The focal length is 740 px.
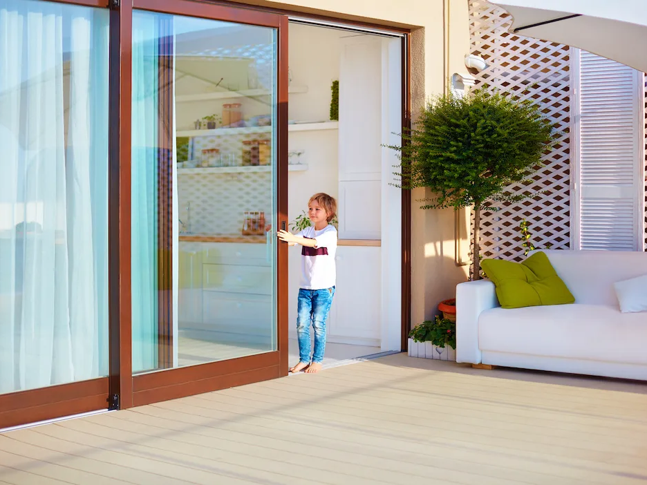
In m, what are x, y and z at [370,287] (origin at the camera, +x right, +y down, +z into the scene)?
(0.36, 0.35, 5.71)

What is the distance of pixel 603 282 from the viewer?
5034 millimetres

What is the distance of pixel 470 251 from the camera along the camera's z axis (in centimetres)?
588

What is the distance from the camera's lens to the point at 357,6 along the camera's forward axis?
4922mm

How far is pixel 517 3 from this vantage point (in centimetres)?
277

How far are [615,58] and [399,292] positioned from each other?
2.24m

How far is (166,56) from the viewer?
4090 millimetres

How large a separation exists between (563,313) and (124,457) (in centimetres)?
285

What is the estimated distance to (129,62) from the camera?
12.7 ft

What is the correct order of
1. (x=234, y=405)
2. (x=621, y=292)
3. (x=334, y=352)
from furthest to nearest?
(x=334, y=352), (x=621, y=292), (x=234, y=405)

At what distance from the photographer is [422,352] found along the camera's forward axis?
17.5ft

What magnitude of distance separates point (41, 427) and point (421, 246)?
2.93m

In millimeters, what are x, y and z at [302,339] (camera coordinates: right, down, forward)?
(-138, 638, 4844)

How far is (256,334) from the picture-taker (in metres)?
4.50

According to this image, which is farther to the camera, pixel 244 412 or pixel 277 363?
pixel 277 363

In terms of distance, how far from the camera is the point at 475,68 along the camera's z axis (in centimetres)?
587

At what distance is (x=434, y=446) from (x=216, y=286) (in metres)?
1.70

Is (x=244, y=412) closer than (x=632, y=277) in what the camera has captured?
Yes

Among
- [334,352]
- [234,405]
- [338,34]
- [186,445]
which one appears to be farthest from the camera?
[338,34]

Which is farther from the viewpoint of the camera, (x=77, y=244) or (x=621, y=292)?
(x=621, y=292)

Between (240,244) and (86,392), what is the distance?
4.00 feet

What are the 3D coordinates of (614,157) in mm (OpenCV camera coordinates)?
(2146, -625, 5392)

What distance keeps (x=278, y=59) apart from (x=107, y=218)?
146 centimetres
